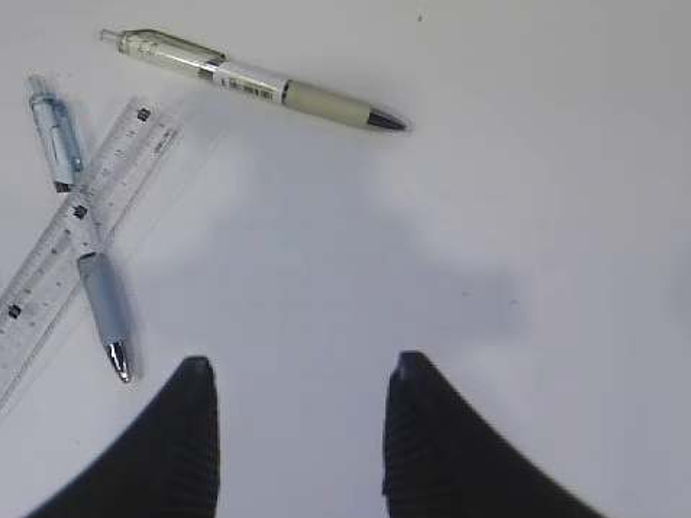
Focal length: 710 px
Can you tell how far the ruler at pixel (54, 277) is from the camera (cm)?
It's roughly 30.0 cm from the lens.

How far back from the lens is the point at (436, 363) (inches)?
Roughly 11.1 in.

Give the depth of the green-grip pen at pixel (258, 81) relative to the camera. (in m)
I'd estimate 0.308 m.

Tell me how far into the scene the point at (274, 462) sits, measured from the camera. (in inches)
Approximately 11.0 in.

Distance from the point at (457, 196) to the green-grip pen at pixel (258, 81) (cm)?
Somewhere around 10.0 cm.

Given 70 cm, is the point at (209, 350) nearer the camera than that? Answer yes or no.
yes

